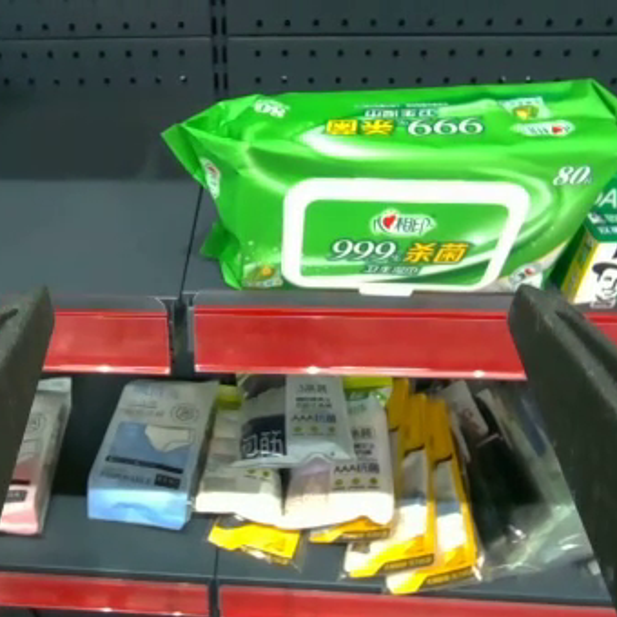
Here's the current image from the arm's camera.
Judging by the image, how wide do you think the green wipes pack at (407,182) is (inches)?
That'd be about 4.1 in.
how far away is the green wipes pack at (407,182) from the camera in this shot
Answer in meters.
It's about 0.274 m away.
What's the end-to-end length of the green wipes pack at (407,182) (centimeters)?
Maybe 18.7 cm.
